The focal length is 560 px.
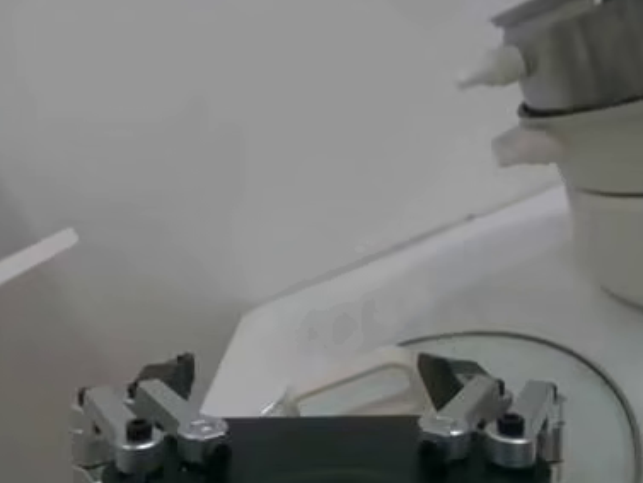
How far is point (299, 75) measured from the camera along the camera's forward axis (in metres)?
0.732

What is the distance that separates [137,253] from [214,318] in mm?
151

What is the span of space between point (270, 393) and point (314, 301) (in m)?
0.208

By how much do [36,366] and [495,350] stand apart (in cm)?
77.0

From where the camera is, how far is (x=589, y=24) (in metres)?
0.320

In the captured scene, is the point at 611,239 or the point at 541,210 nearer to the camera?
the point at 611,239

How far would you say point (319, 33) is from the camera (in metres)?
0.715

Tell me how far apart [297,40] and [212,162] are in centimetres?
20.0

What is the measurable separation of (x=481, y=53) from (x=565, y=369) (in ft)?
1.493

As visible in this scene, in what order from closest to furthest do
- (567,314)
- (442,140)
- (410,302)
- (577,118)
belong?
(577,118), (567,314), (410,302), (442,140)

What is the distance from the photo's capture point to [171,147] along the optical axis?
773 millimetres

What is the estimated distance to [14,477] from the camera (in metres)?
0.970

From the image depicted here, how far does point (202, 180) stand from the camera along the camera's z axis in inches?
30.82

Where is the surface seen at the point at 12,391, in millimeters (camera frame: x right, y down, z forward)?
(-527, 256, 917)

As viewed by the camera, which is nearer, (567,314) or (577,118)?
(577,118)

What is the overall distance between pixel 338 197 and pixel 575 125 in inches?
17.32

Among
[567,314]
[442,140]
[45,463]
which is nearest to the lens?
[567,314]

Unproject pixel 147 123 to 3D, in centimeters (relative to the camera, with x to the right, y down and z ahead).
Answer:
(-24.4, -16.4, 76.6)

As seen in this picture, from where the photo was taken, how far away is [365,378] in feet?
1.198

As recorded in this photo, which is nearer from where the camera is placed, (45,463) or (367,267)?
(367,267)

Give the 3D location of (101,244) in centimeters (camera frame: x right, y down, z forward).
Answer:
(-33.3, 0.5, 82.5)

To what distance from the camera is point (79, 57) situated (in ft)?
2.455

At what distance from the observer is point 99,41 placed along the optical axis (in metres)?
0.740
